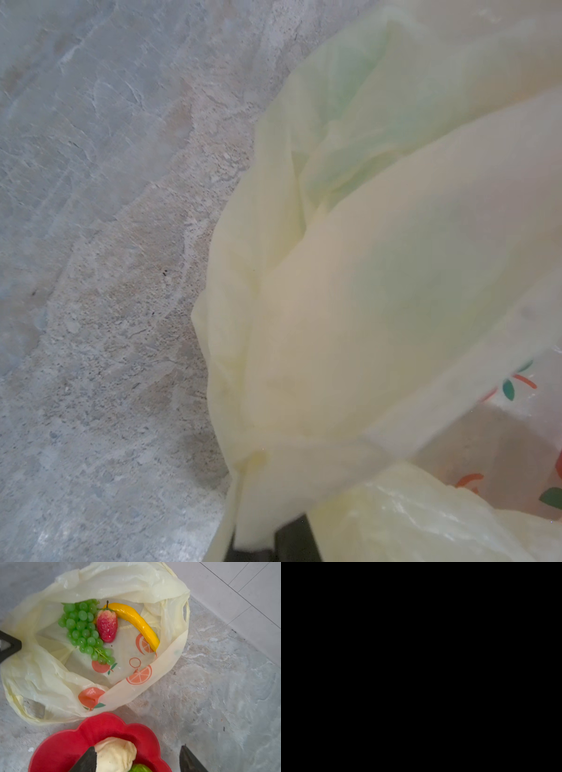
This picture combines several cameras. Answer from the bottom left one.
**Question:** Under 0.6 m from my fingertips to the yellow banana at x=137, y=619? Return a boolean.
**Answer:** True

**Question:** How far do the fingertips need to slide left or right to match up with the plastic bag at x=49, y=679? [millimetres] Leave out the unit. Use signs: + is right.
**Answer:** -142

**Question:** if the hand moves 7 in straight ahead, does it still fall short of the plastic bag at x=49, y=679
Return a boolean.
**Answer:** False

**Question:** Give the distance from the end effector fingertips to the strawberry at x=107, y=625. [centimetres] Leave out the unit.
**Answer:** 27.7

